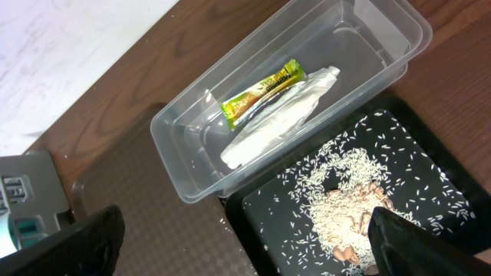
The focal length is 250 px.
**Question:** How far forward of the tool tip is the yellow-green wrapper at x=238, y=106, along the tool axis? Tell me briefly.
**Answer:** 0.290 m or so.

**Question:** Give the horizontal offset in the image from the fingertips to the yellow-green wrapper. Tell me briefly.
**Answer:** Roughly 0.010 m left.

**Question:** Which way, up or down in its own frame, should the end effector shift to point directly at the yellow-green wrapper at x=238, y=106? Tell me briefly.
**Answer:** You'd move down.

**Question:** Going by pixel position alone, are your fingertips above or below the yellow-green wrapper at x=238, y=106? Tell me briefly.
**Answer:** In the image, the fingertips are below the yellow-green wrapper at x=238, y=106.

